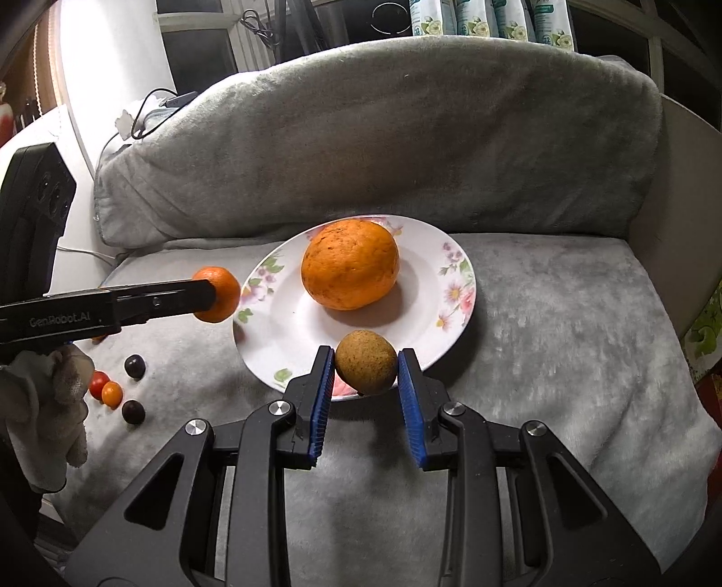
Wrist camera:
How far is the surface at [585, 166] from me, looking through this camera? Tell me briefly.
Answer:
Looks like 177 mm.
What's the distance to the surface at [579, 334] from the camera position? Answer in a sentence.
Answer:
I'd estimate 154 mm.
What depth does the camera see the surface at [144, 285] at? Tell me briefly.
Answer:
Close to 112 mm.
Please compute the straight-line distance between the surface at [585, 166] and the surface at [204, 393]. Answer in a sentence.
Answer:
It comes to 385 mm.
Can you tell if the surface at [366, 495] is closer to the camera than the surface at [246, 267]? (Y/N)
Answer:
Y.
Please verify whether the lens is less than 400 mm from the surface at [395, 95]. (Y/N)
Answer:
Y.
What is the Euclidean distance between the surface at [395, 95] and the surface at [246, 267]? Tell me briefly.
Answer:
Around 232 mm, point to point.
